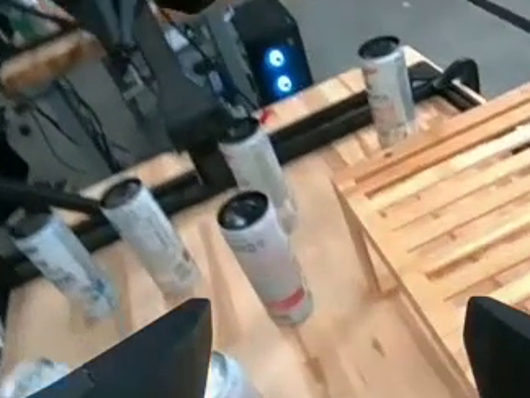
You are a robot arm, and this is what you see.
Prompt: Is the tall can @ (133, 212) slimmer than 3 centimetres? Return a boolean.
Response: False

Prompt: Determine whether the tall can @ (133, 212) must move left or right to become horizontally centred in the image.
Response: Right.

